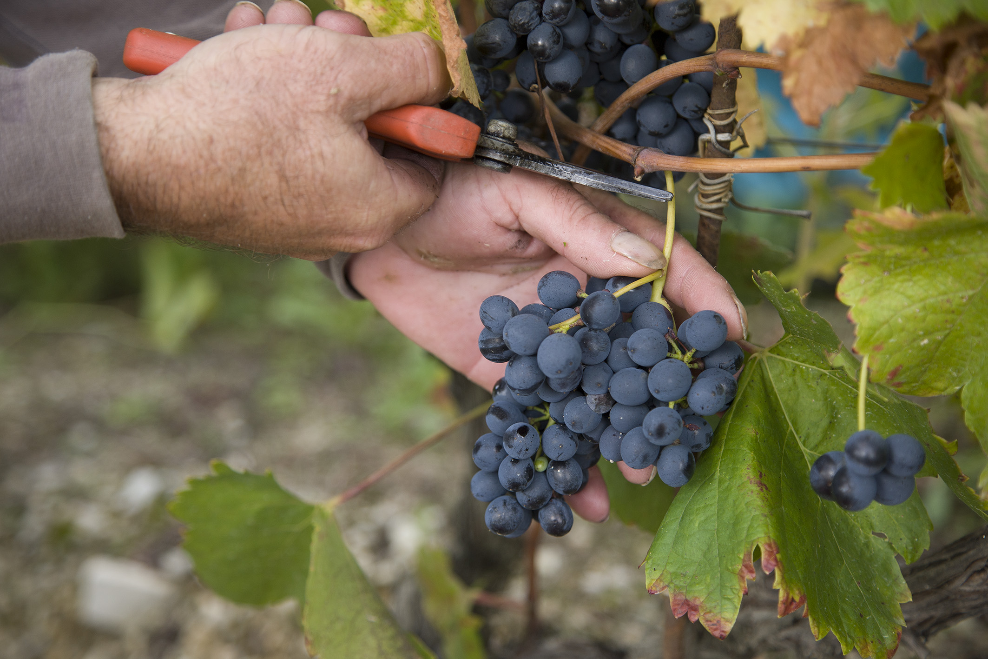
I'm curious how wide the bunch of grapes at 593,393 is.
From the image, the width of the bunch of grapes at 593,393 is estimated at 8.3 cm.
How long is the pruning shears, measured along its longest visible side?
The object referred to as the pruning shears is roughly 19.4 cm long.
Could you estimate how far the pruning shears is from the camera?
The range from the camera to the pruning shears is 29.0 cm.
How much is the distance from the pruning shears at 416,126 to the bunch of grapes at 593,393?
The distance separating the pruning shears at 416,126 and the bunch of grapes at 593,393 is roughly 10.8 cm.
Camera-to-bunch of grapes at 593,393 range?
Seen from the camera, the bunch of grapes at 593,393 lies at a depth of 27.5 cm.
